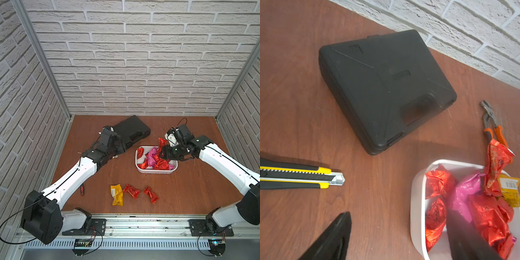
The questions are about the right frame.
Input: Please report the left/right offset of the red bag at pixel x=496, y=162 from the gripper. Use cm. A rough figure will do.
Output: Right 19 centimeters.
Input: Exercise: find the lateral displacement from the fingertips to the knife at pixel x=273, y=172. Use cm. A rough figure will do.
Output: Left 18 centimeters.
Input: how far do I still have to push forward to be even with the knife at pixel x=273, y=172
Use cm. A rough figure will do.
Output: 10 centimeters.
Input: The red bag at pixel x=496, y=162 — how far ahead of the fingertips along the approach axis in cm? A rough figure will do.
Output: 16 centimeters.
